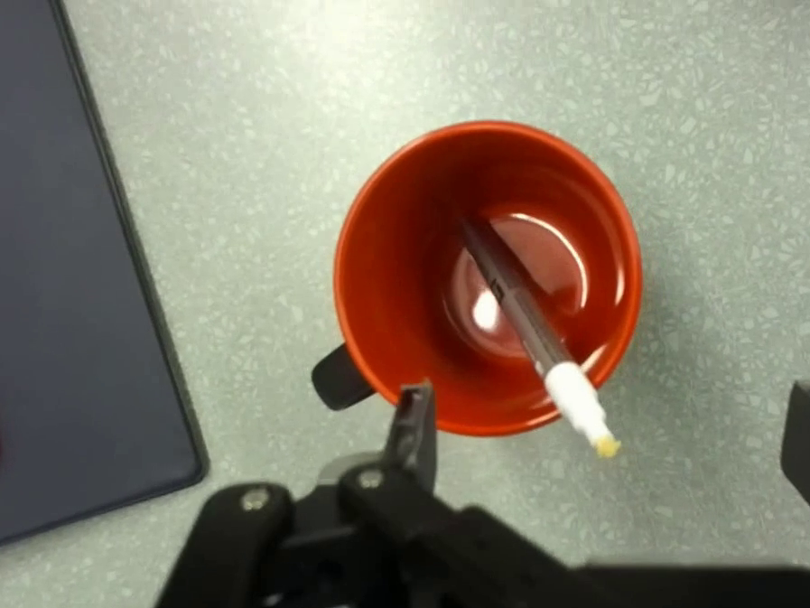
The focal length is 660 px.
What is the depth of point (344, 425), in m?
0.284
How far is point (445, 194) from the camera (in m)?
0.222
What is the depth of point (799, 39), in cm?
24.4
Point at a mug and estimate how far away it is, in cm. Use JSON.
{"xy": [426, 331], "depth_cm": 24.0}
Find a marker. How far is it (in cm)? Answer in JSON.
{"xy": [571, 389], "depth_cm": 16.8}
